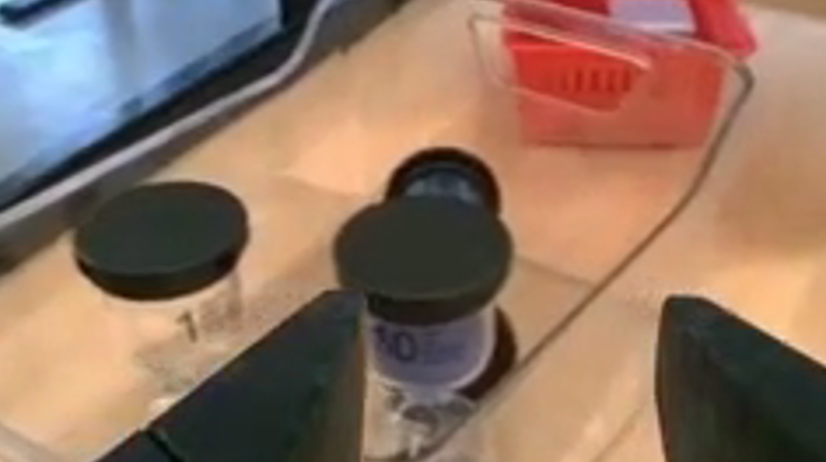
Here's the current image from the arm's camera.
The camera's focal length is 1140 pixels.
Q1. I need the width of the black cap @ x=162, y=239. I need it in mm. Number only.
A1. 45

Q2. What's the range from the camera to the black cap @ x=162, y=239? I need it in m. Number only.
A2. 0.297

